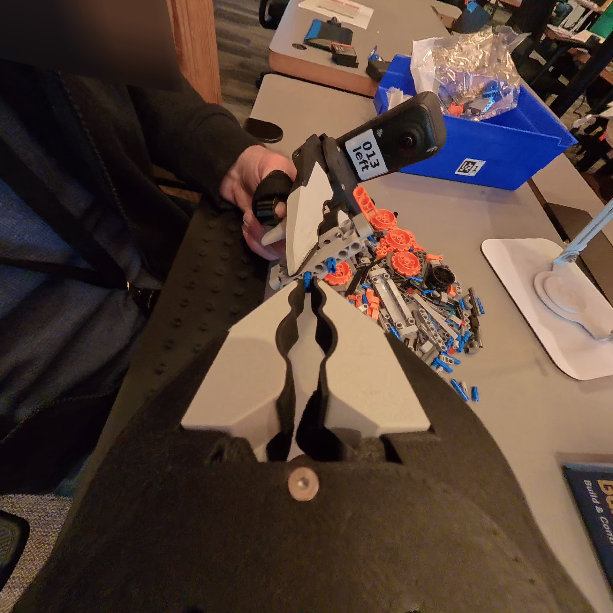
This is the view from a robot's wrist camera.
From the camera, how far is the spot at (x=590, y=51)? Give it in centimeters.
Roughly 164.6 cm

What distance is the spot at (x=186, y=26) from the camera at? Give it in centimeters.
Roughly 46.6 cm

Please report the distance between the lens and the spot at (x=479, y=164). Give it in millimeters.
Roughly 458 mm

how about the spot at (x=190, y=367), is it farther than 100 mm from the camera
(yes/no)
No

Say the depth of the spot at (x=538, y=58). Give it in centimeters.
Roughly 217.6 cm

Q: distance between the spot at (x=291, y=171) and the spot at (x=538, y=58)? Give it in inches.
Roughly 133.9 in

